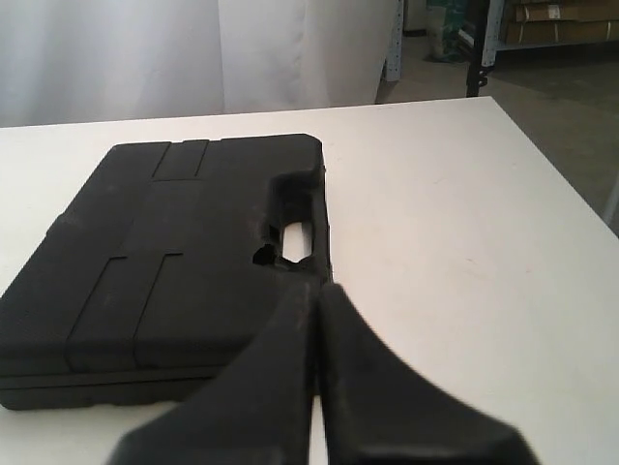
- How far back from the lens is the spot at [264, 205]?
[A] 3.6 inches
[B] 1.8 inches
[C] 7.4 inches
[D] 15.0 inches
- [D]
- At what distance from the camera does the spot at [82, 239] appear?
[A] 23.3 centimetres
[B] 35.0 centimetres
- [B]
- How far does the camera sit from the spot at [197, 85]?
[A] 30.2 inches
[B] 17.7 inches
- [A]
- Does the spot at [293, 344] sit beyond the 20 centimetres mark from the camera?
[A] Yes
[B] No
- [B]
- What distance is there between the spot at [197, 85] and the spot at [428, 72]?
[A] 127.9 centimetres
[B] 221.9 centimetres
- [B]
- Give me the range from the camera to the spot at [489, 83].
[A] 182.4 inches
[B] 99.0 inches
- [B]
